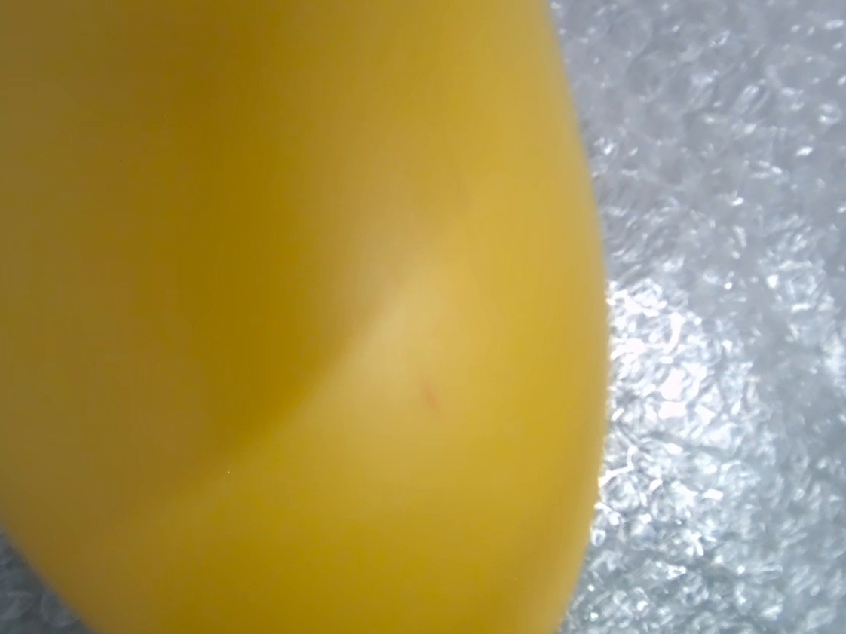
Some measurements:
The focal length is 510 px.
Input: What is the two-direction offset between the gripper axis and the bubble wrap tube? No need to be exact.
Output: 12 cm right, 9 cm up
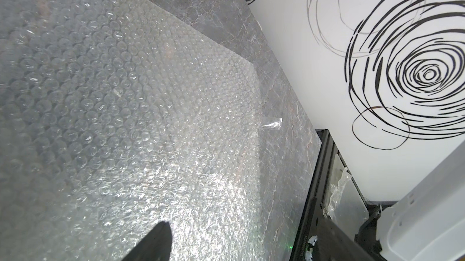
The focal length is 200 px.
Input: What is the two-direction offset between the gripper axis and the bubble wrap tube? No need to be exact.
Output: 12 cm left, 1 cm up
